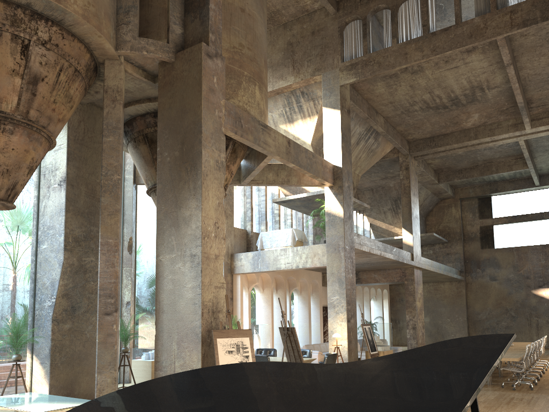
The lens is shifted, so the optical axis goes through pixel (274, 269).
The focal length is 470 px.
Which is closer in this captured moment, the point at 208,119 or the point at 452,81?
the point at 208,119

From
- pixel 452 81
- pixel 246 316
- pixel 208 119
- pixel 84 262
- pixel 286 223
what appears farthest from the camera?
pixel 286 223

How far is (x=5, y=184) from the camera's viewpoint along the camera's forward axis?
7.70 m

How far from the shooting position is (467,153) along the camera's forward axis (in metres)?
22.1

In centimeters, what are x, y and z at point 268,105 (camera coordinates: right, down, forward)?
(-20, -576, 1652)

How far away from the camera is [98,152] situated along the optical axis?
10402 millimetres

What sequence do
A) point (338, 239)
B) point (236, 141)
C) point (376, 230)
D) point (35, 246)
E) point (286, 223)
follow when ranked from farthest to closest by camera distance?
point (35, 246), point (376, 230), point (286, 223), point (338, 239), point (236, 141)

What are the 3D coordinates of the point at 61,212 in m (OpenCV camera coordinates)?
(-4.38, -1.18, 9.69)

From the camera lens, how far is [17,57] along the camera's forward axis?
7155mm

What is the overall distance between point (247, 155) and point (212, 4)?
5.08 metres

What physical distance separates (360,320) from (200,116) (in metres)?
19.2

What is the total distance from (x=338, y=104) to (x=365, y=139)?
15.4 ft

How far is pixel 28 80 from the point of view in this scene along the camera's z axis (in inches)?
290

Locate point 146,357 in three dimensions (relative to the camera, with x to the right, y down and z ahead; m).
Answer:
(-11.12, 7.63, 40.99)

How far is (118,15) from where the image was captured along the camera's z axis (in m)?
8.25

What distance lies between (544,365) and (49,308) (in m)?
15.6

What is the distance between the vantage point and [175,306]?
7.98 metres

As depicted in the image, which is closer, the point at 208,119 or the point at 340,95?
the point at 208,119

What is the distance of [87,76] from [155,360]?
518 cm

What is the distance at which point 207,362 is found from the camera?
25.2 ft

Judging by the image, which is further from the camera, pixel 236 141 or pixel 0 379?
pixel 0 379

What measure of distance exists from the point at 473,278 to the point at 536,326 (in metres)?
4.16

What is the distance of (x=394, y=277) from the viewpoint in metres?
20.5
